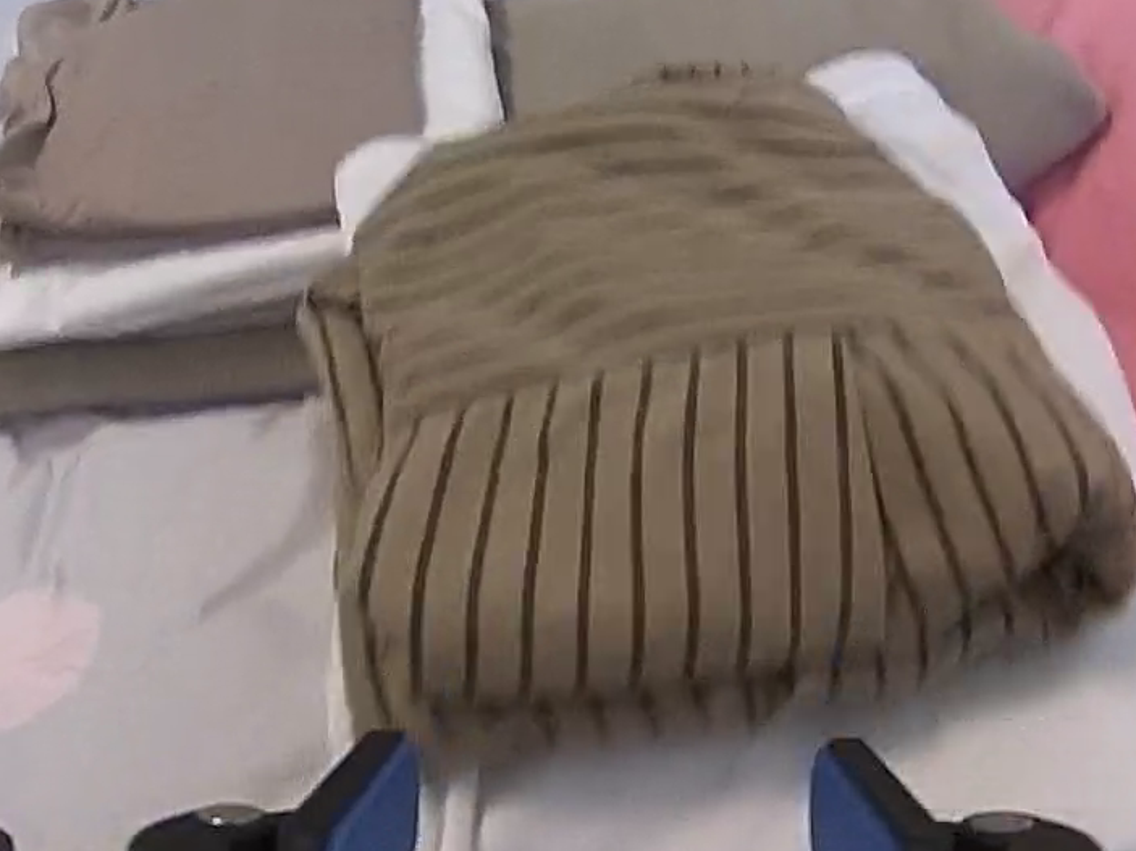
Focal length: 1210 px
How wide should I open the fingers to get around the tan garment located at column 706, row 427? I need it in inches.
roughly 7.1 in
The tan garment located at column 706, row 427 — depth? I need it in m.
roughly 0.272 m
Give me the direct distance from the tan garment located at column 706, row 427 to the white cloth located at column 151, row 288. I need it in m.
roughly 0.294 m
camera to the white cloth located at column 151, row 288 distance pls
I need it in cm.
roughly 46.5 cm
